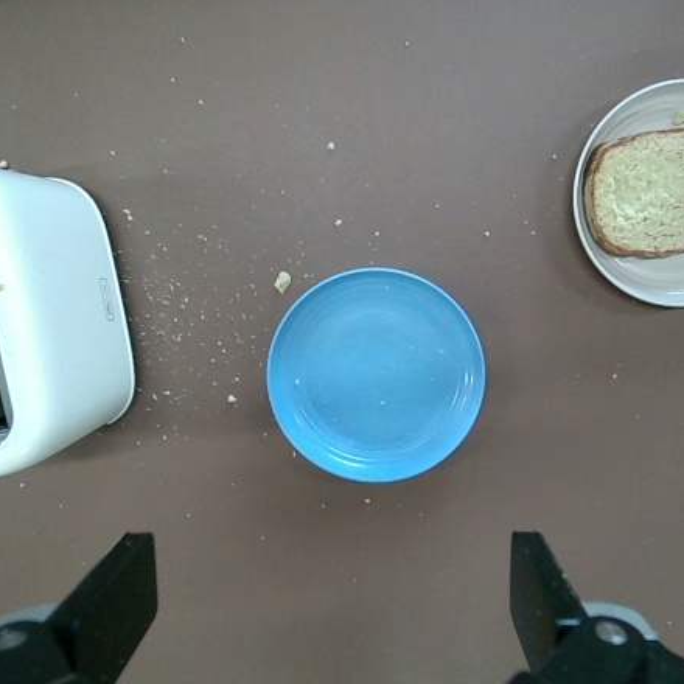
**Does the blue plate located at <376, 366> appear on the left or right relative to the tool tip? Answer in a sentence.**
To center on the blue plate located at <376, 366>, the arm must translate right.

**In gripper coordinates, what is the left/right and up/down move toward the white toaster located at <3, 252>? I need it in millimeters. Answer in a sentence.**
To line the gripper up with the white toaster located at <3, 252> in its own frame, it should move 239 millimeters left and 85 millimeters up.

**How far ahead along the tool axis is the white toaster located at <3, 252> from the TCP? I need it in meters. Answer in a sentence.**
The forward distance from the fingertips along the gripper's pointing direction to the white toaster located at <3, 252> is 0.245 meters.

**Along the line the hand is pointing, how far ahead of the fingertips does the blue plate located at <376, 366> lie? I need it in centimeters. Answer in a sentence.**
The approach depth from the fingertips to the blue plate located at <376, 366> is about 39.9 centimeters.

